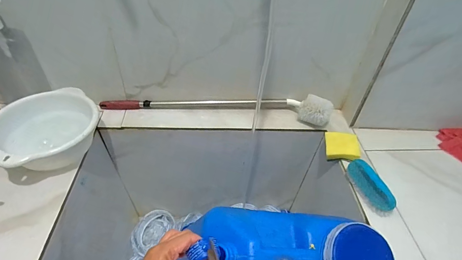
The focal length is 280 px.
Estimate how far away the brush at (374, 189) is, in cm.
58.3
